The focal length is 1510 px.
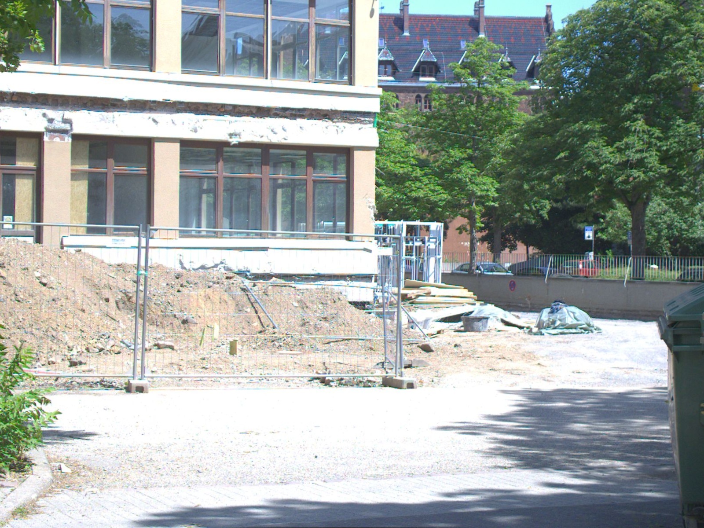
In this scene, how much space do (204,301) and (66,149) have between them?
1100 cm

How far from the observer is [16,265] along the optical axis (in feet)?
79.5

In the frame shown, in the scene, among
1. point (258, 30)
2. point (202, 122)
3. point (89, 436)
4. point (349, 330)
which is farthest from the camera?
point (258, 30)

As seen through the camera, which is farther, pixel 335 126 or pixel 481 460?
pixel 335 126

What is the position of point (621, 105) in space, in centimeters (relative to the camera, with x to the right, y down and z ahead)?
(961, -562, 5396)

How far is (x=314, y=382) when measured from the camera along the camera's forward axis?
19748 millimetres

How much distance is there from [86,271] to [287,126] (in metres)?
14.3

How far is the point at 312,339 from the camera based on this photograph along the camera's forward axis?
26.4m

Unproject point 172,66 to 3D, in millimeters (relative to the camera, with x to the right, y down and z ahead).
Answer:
(-4608, -5054, 38713)

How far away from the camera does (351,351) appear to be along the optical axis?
84.1 ft

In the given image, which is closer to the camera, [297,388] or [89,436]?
[89,436]

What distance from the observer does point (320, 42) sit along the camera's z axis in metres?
45.0

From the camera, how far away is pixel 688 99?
51.1 m

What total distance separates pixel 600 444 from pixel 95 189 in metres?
26.7

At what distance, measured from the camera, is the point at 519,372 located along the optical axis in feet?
72.3

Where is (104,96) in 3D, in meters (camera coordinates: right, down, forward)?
(-6.24, -4.20, 37.97)

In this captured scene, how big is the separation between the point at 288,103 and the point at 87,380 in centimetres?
2248

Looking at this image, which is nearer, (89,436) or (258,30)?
(89,436)

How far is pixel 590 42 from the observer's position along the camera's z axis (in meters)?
50.2

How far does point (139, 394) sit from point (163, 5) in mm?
23094

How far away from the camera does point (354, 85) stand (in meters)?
41.1

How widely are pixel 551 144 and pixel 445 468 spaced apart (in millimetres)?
40922

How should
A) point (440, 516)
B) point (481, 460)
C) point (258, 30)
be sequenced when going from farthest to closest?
point (258, 30) > point (481, 460) > point (440, 516)
